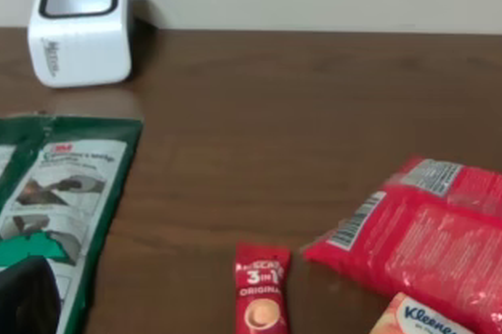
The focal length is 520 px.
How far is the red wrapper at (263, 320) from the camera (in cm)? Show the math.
Actual span: about 2.6 cm
Edge pixels: (236, 320), (286, 320)
Span in the image = 286 - 236 = 50 px
Distance from the camera = focal length * actual span / span in the image = 520 * 2.6 / 50 = 27.0 cm
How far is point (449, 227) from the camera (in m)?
0.283
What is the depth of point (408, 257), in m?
0.281
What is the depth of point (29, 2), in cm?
60.5
